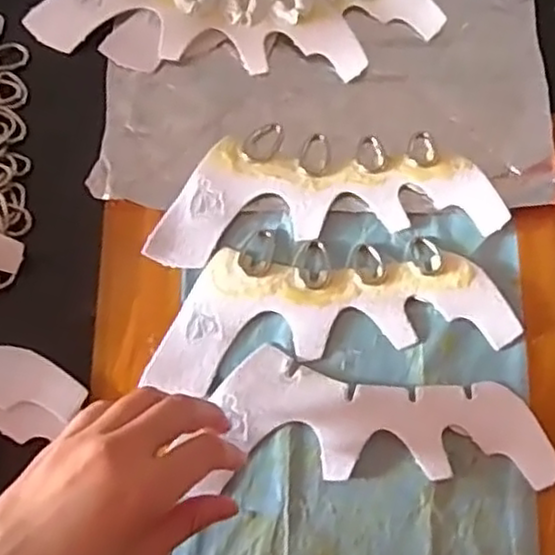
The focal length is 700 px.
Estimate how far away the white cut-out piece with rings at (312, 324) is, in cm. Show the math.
Opposite edges: (138, 384), (520, 321)
True size: about 23.2 cm
Apparent size = sqrt((520 - 138)^2 + (384 - 321)^2) = 387 px
Depth = focal length * true size / apparent size = 700 * 23.2 / 387 = 42.0 cm
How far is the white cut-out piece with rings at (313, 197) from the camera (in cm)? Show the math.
Opposite edges: (141, 250), (509, 211)
True size: about 23.5 cm
Apparent size = sqrt((509 - 141)^2 + (250 - 211)^2) = 370 px
Depth = focal length * true size / apparent size = 700 * 23.5 / 370 = 44.5 cm
